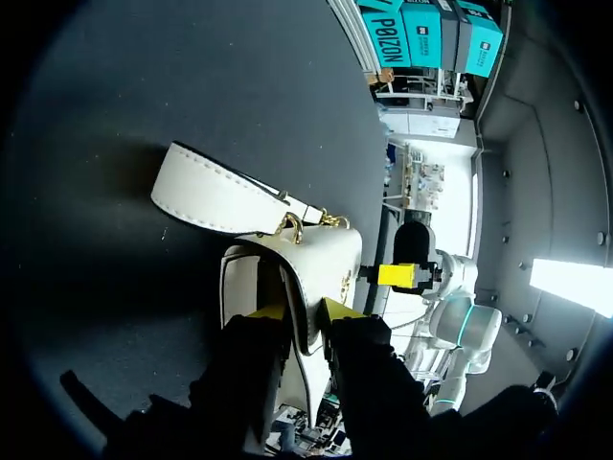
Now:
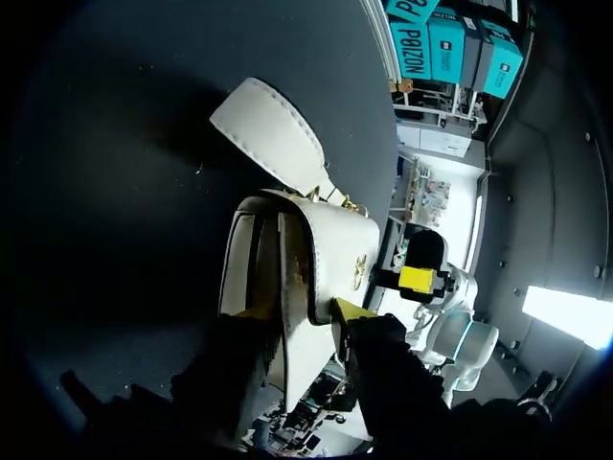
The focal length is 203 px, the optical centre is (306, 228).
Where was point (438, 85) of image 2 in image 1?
[420, 70]
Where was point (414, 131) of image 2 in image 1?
[402, 118]
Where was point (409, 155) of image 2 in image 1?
[399, 142]
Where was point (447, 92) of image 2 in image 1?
[430, 75]
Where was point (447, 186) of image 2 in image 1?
[441, 168]
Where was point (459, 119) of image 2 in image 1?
[445, 100]
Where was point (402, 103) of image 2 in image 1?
[387, 91]
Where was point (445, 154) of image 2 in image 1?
[436, 137]
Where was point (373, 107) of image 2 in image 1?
[349, 108]
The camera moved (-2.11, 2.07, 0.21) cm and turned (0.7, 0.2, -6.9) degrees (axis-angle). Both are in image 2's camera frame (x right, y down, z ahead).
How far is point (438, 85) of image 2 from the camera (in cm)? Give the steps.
In image 1: (420, 70)
Lens distortion: too large to triangulate
Depth ≈ 211.9 cm
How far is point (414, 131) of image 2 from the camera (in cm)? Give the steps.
In image 1: (402, 118)
Lens distortion: too large to triangulate
Depth ≈ 342.5 cm
